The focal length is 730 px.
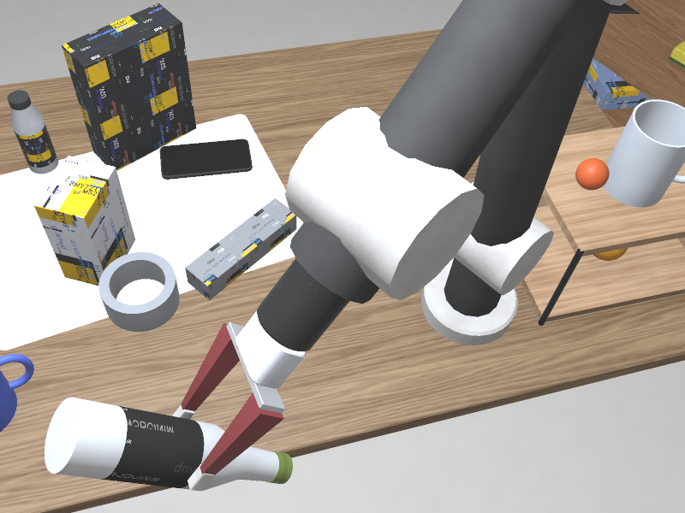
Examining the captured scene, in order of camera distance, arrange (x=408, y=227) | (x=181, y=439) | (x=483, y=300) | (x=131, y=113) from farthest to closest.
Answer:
(x=131, y=113) → (x=483, y=300) → (x=181, y=439) → (x=408, y=227)

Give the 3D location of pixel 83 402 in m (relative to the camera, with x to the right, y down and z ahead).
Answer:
(-0.207, 0.117, 0.582)

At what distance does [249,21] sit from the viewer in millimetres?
2639

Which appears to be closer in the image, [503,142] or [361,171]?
[361,171]

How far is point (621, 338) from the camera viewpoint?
1.060 meters

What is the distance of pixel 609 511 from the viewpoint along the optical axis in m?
1.661

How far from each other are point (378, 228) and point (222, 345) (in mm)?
212

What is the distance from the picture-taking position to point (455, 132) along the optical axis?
524mm

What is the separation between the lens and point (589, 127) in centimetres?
132.2

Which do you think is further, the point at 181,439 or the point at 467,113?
the point at 181,439

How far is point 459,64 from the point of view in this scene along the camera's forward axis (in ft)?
1.717

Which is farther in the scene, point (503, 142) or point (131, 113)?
point (131, 113)

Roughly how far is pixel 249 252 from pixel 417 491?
86.5cm

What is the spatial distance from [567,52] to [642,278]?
0.590 metres

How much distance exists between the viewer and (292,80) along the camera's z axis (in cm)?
134.6

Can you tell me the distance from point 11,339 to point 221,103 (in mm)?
546

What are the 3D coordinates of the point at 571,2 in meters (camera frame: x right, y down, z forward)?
(0.167, -0.186, 0.529)

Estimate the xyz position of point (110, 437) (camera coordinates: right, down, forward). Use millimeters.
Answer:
(-184, 144, 576)

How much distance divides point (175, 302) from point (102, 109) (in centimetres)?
31.3

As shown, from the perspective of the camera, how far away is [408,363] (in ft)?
3.323

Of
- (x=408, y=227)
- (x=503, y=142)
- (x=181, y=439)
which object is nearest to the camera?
(x=408, y=227)

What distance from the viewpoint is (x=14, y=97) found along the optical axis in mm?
1072

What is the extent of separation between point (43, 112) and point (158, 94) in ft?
0.839
